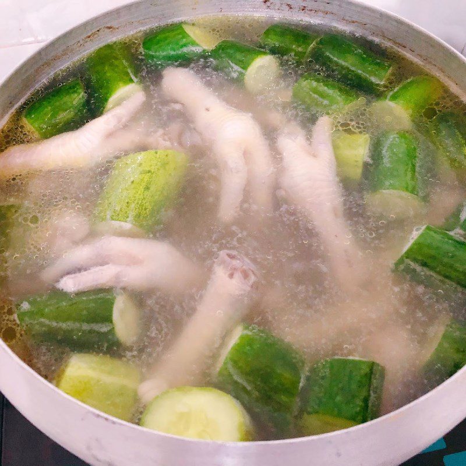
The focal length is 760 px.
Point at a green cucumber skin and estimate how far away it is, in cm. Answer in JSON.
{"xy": [264, 378], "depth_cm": 35.6}
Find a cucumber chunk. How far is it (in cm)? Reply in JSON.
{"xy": [81, 319], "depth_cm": 37.2}
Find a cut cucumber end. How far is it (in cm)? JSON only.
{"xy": [198, 415], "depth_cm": 34.2}
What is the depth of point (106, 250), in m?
0.403
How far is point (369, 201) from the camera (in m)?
0.422
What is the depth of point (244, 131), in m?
0.450
